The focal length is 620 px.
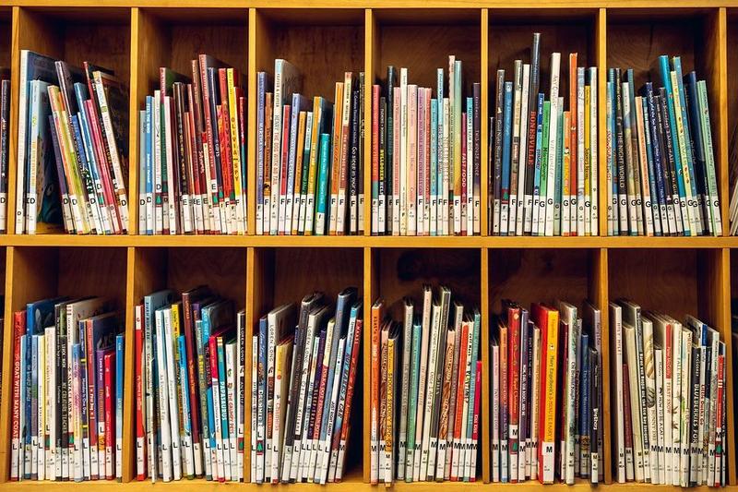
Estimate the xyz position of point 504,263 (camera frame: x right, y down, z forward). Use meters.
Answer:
(0.37, 0.05, 1.71)

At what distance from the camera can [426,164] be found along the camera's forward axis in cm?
145

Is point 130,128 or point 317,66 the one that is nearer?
point 130,128

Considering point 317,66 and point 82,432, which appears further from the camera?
point 317,66

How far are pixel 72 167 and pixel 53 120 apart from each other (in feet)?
0.40

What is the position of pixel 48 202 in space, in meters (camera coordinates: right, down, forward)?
(-0.79, -0.11, 1.53)

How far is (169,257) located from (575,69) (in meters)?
1.17

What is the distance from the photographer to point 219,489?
144 centimetres

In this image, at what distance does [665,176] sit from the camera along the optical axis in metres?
1.44

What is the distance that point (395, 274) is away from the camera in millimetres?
1735

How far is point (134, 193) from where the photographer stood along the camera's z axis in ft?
4.83

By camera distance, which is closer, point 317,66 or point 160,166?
point 160,166

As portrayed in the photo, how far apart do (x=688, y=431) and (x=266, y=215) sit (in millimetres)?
1082

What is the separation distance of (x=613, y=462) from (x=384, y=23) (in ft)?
4.09

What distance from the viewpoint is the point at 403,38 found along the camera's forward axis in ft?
5.65

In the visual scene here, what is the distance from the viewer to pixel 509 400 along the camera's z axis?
4.70 ft

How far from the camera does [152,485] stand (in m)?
1.45

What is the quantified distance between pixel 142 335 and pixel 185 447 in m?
0.28

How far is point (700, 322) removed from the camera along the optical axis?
1.43 metres

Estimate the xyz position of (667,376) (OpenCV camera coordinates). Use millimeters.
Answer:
(671, 292, 1399)

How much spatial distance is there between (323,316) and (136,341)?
1.46ft
